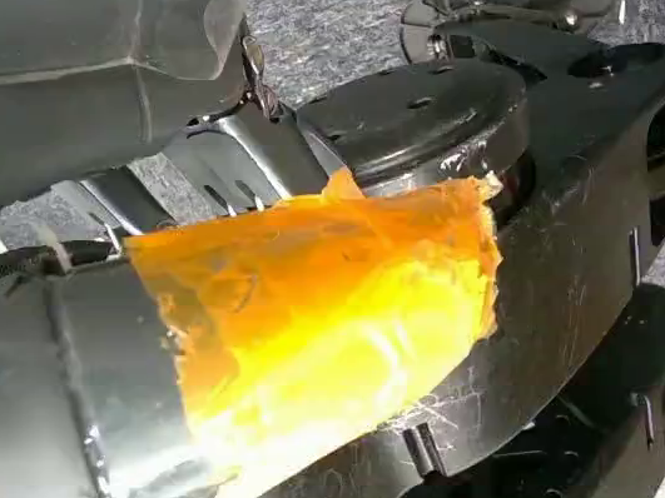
camera to the spot at pixel 375,10 distance pls
In cm, please.

Looks like 65.2 cm.

Length of the straight line joining the spot at pixel 471,11 and the spot at pixel 555,265? In cm, please.

approx 48.7 cm

Distance of the spot at pixel 649,418 from camera < 14 cm?

No.

distance camera the spot at pixel 471,11
In cm, please.

60.7 cm.

Depth of the spot at pixel 375,24 from the viewer? In cm, please.

Estimated at 65.9 cm.

Depth to the spot at pixel 461,457, please. In cm, please.

Maybe 20.9 cm.

